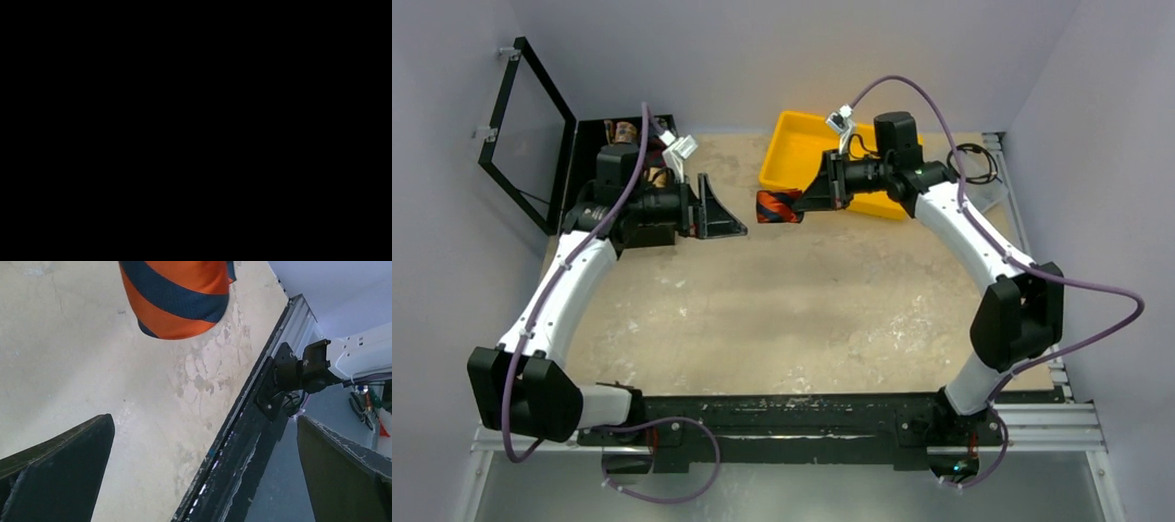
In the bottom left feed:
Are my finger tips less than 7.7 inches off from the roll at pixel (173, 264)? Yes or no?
yes
